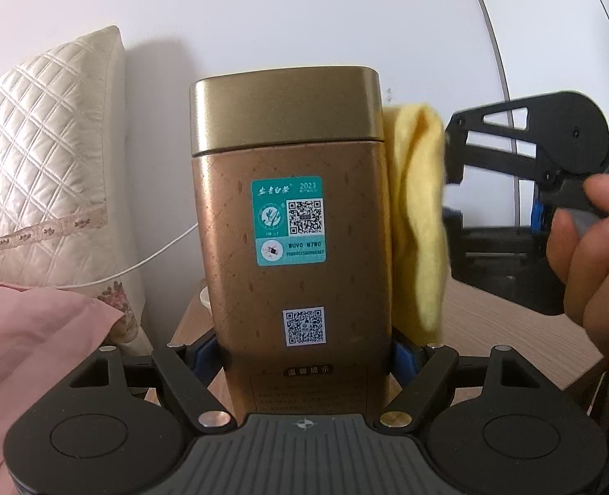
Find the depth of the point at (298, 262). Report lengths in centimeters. 9.9 centimetres
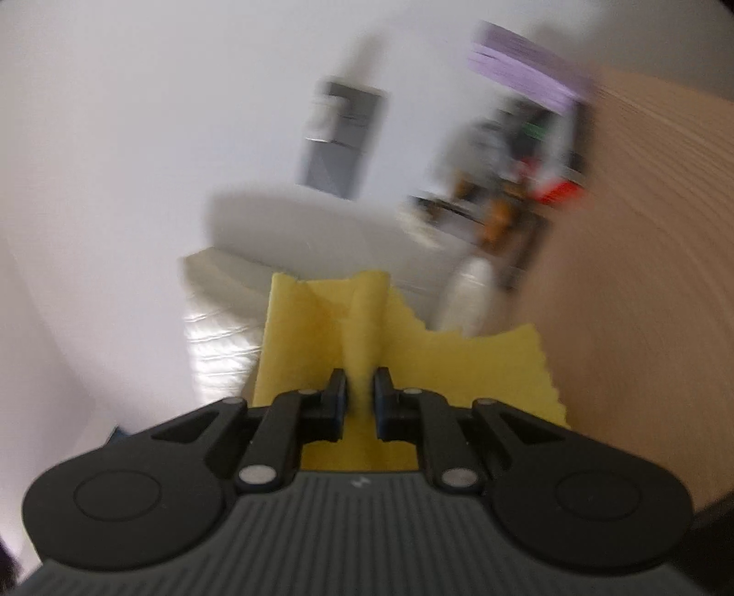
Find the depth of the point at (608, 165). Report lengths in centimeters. 18.5 centimetres
